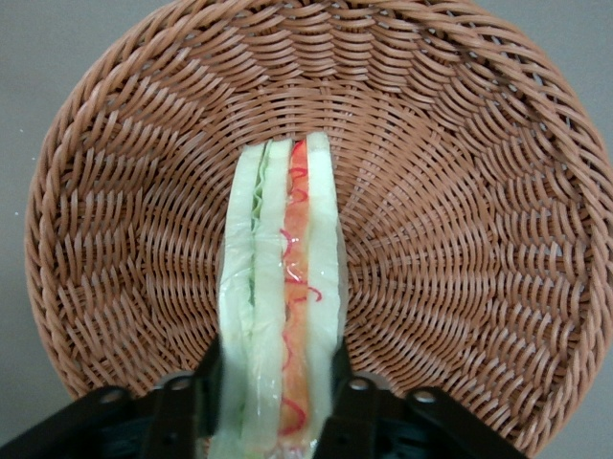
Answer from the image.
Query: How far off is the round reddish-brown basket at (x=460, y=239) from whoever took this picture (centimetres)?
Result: Somewhere near 21.2 centimetres.
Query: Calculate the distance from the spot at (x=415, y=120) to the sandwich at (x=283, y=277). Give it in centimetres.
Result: Straight line: 11.7 centimetres.
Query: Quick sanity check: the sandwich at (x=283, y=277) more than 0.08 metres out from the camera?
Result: yes
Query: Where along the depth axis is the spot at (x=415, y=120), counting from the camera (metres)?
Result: Around 0.202 metres.
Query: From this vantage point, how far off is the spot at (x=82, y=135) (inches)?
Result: Maybe 6.9 inches.
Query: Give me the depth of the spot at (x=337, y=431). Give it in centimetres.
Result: Around 8.8 centimetres.
